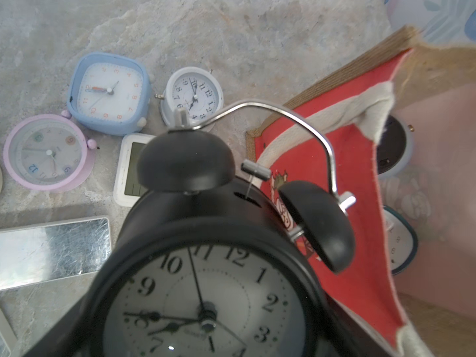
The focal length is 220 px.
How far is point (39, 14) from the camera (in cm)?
30.5
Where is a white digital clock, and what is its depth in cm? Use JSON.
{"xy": [129, 170], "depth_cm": 27.6}
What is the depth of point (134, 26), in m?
0.340
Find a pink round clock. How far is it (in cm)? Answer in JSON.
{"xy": [47, 152], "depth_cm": 25.7}
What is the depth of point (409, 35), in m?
0.136
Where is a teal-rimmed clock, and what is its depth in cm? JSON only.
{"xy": [400, 239], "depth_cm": 28.3}
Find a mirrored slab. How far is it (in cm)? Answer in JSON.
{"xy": [21, 255], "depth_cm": 23.9}
